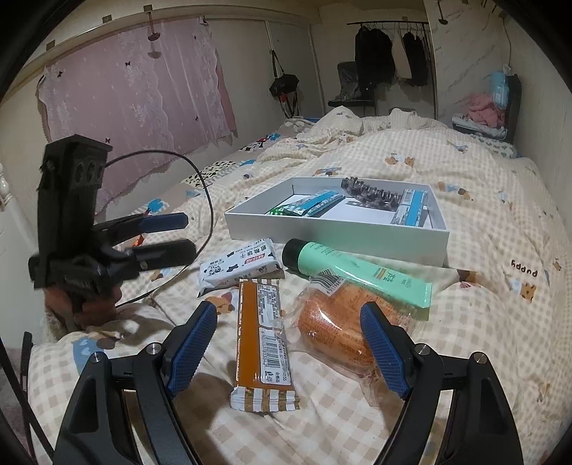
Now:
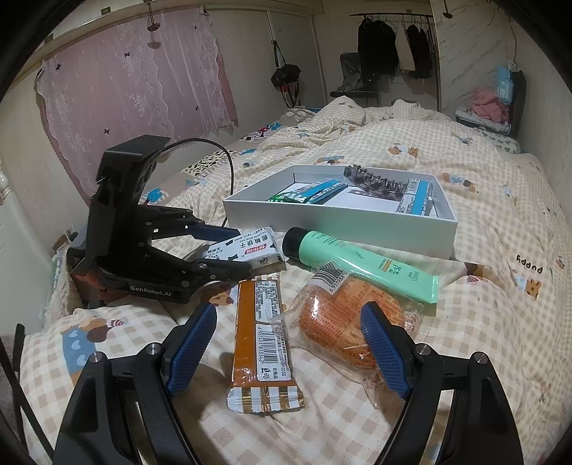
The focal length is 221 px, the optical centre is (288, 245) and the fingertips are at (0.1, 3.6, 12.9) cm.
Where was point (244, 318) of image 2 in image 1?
[247, 321]
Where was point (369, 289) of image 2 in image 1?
[364, 294]
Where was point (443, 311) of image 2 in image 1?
[436, 316]
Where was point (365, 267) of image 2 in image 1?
[361, 275]
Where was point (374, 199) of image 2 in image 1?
[370, 210]
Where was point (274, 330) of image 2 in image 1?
[276, 335]
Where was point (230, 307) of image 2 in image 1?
[231, 314]
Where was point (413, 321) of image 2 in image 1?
[407, 324]
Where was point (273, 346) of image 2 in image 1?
[275, 351]
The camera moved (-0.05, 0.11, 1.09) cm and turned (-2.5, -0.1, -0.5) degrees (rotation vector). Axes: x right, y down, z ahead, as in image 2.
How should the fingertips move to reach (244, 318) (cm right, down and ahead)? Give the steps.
In image 1: (247, 321)
Lens distortion: small
Without the rotation = (247, 321) rotated by (2.5, 0.1, 0.5) degrees = (247, 310)
Parallax in y = 310 − 318 = -8 px, too small to triangulate
Estimated depth ≈ 14.5 cm
Right of the camera ≈ -3.0 cm
Down from the camera ≈ 5.1 cm
Offset = (right, down, depth) − fingertips = (-3.0, 5.1, 14.5) − (0.1, 3.6, 12.9) = (-3.1, 1.5, 1.6) cm
Would closing now pinch that exact spot? maybe
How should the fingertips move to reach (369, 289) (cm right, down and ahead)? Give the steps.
In image 1: (364, 294)
Lens distortion: small
Without the rotation = (364, 294) rotated by (2.5, 0.1, 0.5) degrees = (363, 285)
Parallax in x = 363 − 369 = -6 px, too small to triangulate
Estimated depth ≈ 13.0 cm
Right of the camera ≈ 5.1 cm
Down from the camera ≈ 2.8 cm
Offset = (right, down, depth) − fingertips = (5.1, 2.8, 13.0) − (0.1, 3.6, 12.9) = (5.0, -0.8, 0.1) cm
Would closing now pinch that exact spot? no
